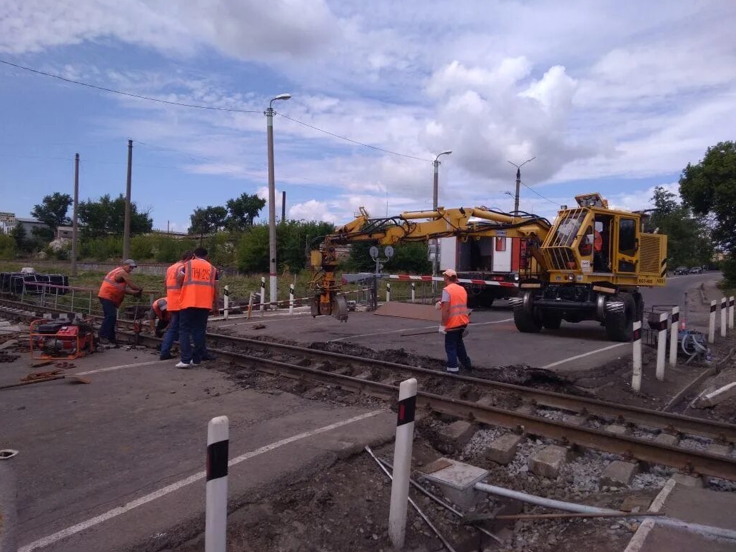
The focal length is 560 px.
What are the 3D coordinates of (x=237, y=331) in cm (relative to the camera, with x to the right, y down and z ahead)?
(-315, 134, 1348)

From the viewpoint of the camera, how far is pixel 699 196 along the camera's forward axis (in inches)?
1373

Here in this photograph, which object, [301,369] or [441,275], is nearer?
[301,369]

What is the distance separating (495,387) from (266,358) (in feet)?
14.2

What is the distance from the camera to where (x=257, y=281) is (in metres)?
34.9

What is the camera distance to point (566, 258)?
12.4 meters

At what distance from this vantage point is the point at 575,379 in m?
8.30

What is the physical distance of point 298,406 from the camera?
6581 millimetres

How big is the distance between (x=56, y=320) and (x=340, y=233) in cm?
588

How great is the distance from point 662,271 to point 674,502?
436 inches

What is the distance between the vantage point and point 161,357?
30.7 feet

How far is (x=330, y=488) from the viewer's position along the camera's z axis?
4.28 m

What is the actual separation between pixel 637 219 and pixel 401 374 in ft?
26.4

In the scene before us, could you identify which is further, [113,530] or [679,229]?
[679,229]

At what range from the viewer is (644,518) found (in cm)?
377

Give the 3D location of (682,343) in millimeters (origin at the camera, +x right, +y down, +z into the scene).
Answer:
(5988, 1280, 10684)

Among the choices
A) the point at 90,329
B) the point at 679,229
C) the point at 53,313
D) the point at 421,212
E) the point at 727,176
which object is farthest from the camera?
the point at 679,229

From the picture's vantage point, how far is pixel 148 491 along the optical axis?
13.4 ft

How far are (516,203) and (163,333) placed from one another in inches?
1125

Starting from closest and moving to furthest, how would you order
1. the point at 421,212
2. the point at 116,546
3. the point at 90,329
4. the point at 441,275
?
1. the point at 116,546
2. the point at 90,329
3. the point at 421,212
4. the point at 441,275

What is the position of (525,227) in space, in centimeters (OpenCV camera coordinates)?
(360, -111, 1279)

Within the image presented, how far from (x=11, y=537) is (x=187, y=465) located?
136 cm
